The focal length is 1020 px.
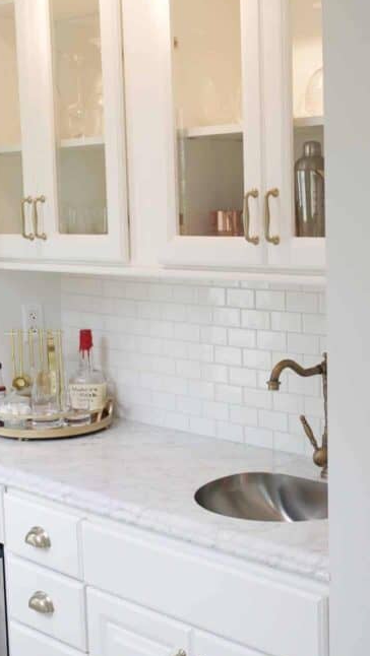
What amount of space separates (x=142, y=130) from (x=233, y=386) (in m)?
0.74

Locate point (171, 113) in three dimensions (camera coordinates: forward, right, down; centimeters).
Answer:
(237, -3, -50)

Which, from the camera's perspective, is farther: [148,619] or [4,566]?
[4,566]

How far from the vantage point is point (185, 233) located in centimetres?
239

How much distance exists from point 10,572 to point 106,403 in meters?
0.63

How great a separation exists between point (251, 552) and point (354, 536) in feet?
0.98

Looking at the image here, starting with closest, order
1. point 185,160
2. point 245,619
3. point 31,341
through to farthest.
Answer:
1. point 245,619
2. point 185,160
3. point 31,341

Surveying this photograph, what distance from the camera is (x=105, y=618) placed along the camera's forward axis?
2.29 meters

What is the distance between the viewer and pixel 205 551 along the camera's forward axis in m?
2.04

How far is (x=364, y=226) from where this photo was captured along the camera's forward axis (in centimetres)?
159

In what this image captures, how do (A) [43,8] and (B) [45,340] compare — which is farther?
(B) [45,340]

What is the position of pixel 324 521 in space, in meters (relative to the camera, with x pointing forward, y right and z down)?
(2.03, 0.28, 0.39)

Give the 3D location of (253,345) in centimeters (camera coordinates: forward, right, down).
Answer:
(269, 18, 5)

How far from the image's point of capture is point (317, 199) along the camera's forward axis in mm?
2102

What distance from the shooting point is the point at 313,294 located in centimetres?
253

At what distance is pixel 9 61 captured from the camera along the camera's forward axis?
112 inches

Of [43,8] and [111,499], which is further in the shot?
[43,8]

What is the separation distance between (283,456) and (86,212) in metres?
0.81

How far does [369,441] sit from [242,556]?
448 mm

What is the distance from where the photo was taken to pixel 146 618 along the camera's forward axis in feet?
7.13

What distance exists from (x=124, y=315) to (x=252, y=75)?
1121 millimetres

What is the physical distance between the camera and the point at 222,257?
89.8 inches

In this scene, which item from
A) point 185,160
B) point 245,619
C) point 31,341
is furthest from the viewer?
point 31,341
